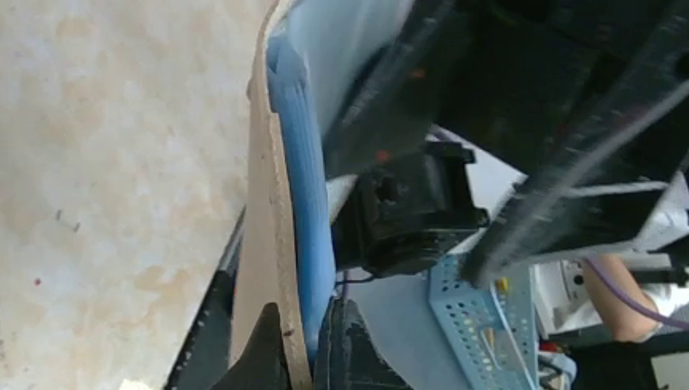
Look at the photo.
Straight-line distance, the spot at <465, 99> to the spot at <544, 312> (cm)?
129.3 centimeters
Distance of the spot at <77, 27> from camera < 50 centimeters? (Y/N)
Y
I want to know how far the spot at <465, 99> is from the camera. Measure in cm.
25.6 centimeters
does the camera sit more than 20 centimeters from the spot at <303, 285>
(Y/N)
N
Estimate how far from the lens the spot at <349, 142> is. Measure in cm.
20.9 centimeters
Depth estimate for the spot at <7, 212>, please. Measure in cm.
30.8 centimeters
